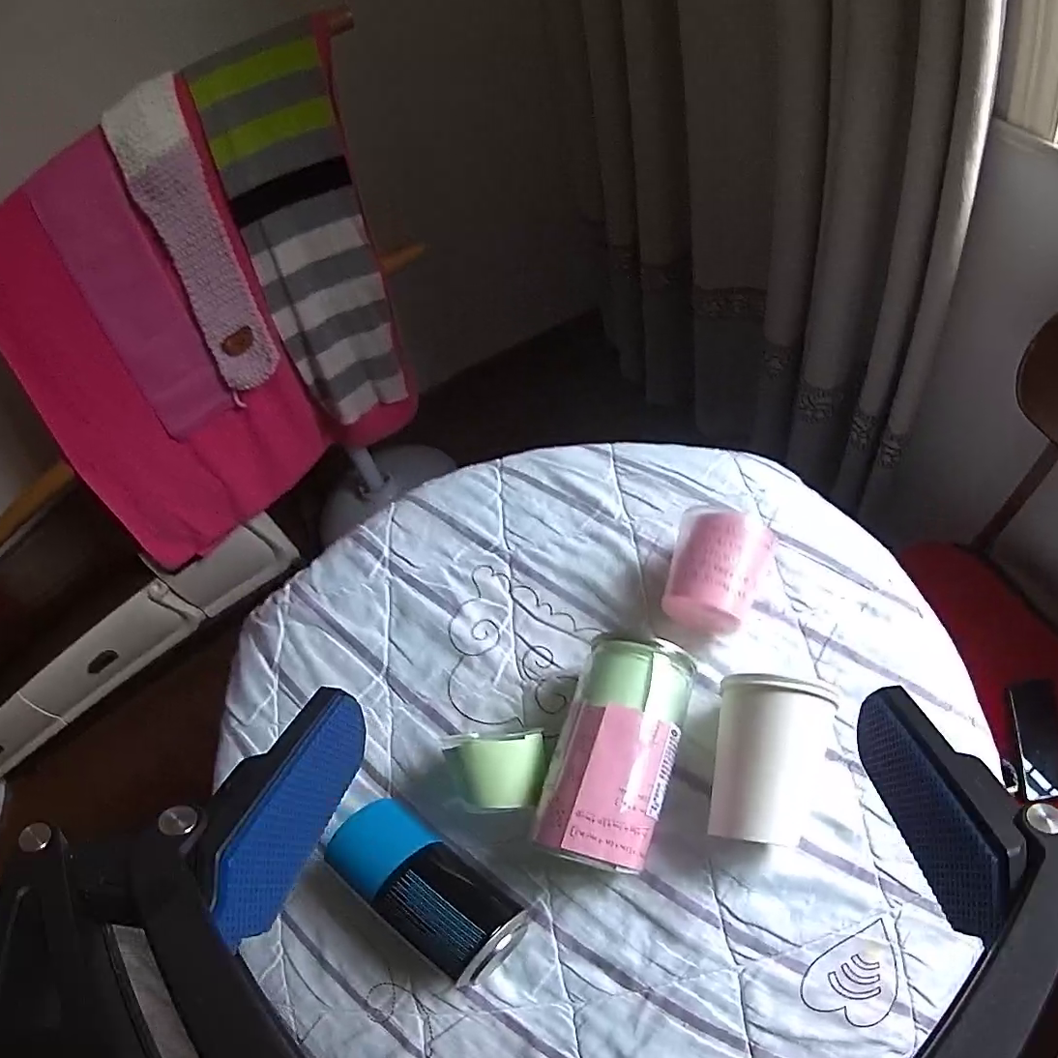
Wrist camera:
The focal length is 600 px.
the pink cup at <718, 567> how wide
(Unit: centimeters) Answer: around 5.9 centimeters
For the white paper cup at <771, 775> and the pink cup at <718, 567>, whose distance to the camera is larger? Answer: the pink cup
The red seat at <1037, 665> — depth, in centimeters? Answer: around 61.6 centimeters
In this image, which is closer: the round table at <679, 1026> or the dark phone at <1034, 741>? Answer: the round table
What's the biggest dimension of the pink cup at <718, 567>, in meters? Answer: around 0.086 meters
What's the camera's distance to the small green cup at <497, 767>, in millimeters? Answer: around 316 millimeters
